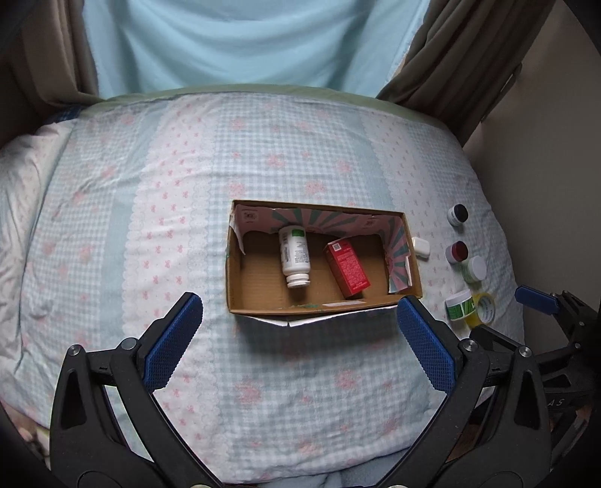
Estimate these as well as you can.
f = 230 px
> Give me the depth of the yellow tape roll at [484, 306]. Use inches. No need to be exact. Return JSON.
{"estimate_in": 18}
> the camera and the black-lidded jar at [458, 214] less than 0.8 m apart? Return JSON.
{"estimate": true}
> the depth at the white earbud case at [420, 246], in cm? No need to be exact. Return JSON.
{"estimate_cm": 50}
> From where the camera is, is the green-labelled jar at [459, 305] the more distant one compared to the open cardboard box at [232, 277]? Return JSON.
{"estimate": true}
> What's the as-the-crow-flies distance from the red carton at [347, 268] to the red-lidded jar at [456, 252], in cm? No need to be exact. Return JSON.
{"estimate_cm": 31}
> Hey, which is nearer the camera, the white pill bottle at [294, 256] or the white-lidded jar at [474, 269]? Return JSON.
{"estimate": "white pill bottle"}
